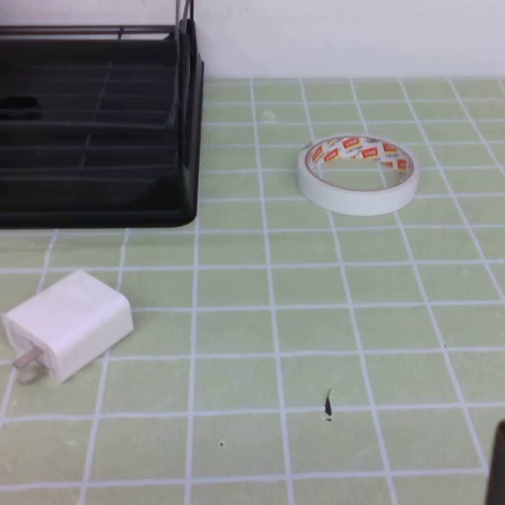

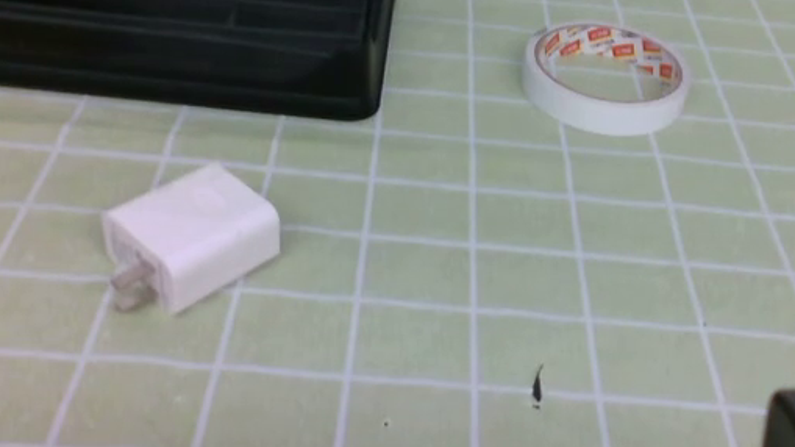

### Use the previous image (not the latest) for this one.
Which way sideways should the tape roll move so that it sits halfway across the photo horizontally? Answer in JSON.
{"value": "left"}

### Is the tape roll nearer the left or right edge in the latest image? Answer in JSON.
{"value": "right"}

